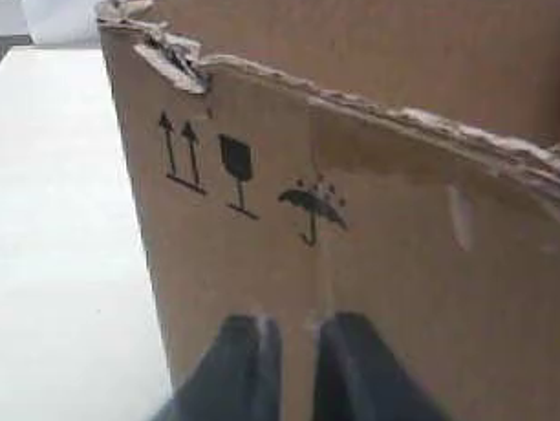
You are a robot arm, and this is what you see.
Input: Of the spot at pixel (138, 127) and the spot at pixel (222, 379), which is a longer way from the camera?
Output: The spot at pixel (138, 127).
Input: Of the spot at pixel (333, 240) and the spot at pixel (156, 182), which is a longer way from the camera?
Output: The spot at pixel (156, 182).
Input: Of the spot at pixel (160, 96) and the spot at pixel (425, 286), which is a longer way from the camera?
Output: The spot at pixel (160, 96).
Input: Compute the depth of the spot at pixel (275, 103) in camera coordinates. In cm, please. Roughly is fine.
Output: 19 centimeters.
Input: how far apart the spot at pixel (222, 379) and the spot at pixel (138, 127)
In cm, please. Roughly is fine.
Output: 14 centimeters.
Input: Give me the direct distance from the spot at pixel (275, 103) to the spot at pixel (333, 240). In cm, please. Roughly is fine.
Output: 3 centimeters.
